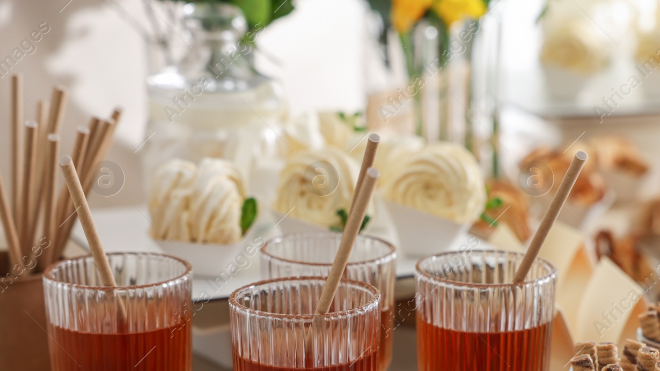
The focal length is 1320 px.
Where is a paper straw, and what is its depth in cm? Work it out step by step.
Location: (346, 241)
Opposite edges: (321, 313), (374, 169)
Apparent size = √((374 - 321)² + (313 - 169)²) = 153 px
Physical size ≈ 8.0 cm
Depth = focal length × physical size / apparent size = 1320 × 8.0 / 153 = 69.0 cm
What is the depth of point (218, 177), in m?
0.90
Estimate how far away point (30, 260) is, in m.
0.87
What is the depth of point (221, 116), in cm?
101.5
